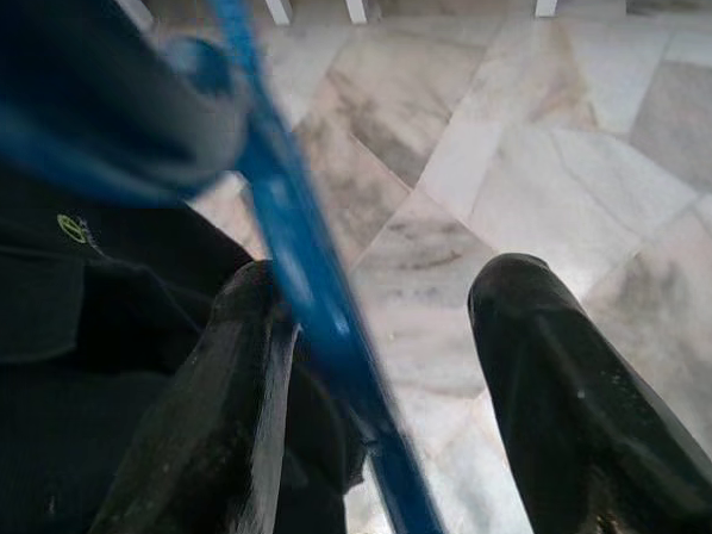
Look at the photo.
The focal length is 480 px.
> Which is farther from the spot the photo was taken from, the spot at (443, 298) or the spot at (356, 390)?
the spot at (443, 298)
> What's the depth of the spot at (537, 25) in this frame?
0.928 meters
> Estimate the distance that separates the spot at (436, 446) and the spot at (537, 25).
0.801 meters
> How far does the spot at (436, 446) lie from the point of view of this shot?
0.712 meters
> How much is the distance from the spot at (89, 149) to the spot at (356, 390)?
0.060 meters
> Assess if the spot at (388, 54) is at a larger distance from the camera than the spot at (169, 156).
yes
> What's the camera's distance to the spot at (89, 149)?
0.056 meters
